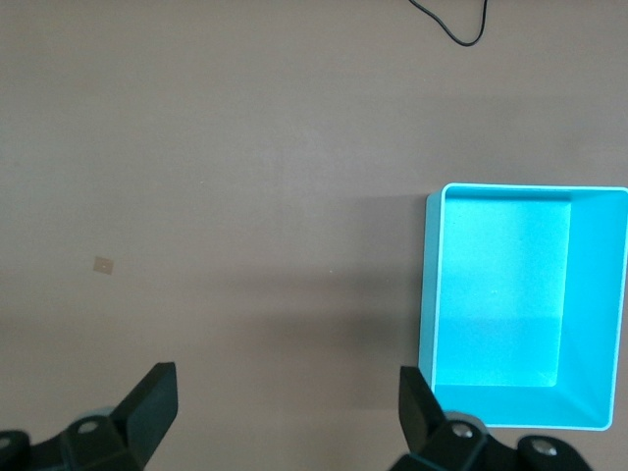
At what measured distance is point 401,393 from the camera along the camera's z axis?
14.2cm

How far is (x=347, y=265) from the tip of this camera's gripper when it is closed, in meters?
0.428

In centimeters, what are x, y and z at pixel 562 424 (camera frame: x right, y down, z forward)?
(32.7, 24.9, 49.9)

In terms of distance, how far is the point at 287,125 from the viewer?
57.6cm

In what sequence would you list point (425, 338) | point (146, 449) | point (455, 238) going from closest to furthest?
1. point (146, 449)
2. point (425, 338)
3. point (455, 238)

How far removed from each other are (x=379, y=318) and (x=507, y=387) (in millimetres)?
231

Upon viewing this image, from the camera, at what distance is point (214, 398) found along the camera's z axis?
60.1 centimetres

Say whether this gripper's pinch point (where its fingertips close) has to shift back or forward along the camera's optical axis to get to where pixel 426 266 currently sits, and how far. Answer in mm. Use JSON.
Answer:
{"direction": "forward", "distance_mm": 397}

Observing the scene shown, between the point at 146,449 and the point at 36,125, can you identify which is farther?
the point at 36,125

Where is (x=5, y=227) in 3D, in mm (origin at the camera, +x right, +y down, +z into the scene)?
(-486, -16, 587)

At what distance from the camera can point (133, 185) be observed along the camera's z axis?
0.582 metres

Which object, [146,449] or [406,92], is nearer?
[146,449]

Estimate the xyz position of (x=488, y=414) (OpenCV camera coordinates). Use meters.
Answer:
(0.238, 0.246, 0.521)

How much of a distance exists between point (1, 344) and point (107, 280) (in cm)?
20.2

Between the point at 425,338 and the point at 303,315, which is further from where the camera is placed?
the point at 303,315

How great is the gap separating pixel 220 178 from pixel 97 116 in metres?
0.211

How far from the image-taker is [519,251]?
0.583m

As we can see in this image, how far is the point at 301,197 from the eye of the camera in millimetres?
582

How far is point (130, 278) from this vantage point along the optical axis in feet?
1.938

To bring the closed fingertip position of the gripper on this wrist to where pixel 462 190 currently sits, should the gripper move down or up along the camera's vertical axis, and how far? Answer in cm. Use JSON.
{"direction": "up", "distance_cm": 12.4}

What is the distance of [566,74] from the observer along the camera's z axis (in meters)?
0.569

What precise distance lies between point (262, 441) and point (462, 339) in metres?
0.357

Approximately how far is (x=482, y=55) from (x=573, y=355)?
470 mm

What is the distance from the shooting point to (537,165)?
57.7 centimetres

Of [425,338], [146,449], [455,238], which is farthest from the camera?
[455,238]

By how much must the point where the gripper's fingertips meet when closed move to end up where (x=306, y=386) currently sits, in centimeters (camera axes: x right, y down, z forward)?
(-0.5, 17.6, 43.5)

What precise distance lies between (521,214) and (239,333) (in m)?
0.473
